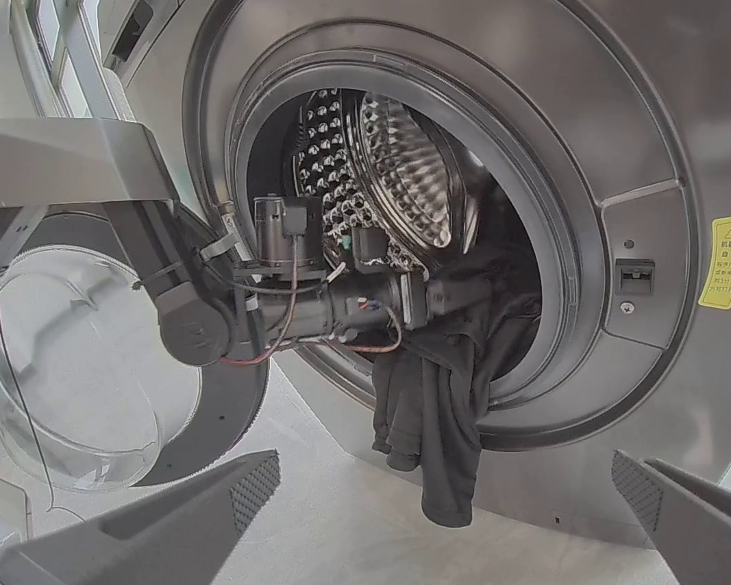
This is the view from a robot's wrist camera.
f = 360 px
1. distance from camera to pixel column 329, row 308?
About 281 millimeters
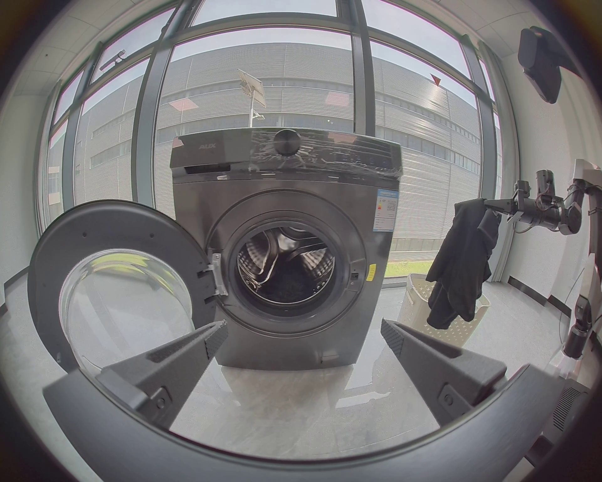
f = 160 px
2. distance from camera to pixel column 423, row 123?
About 870 millimeters
